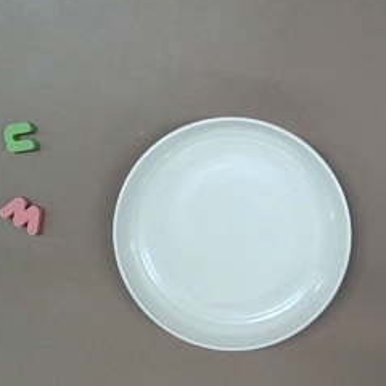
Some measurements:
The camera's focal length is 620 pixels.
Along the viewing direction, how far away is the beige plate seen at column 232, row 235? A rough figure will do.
54 centimetres.
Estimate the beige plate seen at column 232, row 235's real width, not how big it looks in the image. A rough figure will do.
20 centimetres.
